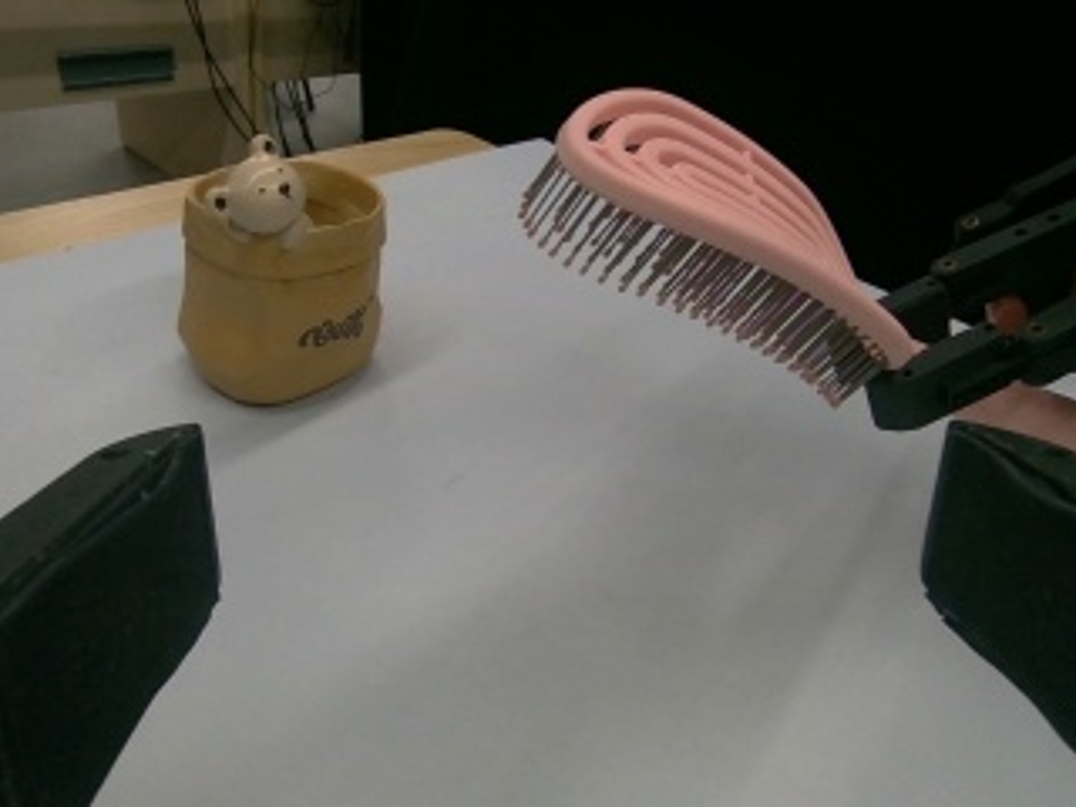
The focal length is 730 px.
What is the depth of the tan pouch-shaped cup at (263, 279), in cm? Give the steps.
Real span ~ 7.5 cm
Edges: (187, 277), (379, 284)
Span in the image = sqrt((379 - 187)**2 + (284 - 277)**2) = 192 px
Depth = focal length * real span / span in the image = 730 * 7.5 / 192 = 28.5 cm
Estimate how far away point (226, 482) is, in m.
0.269
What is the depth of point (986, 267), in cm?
23.4
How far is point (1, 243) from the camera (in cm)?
40.5
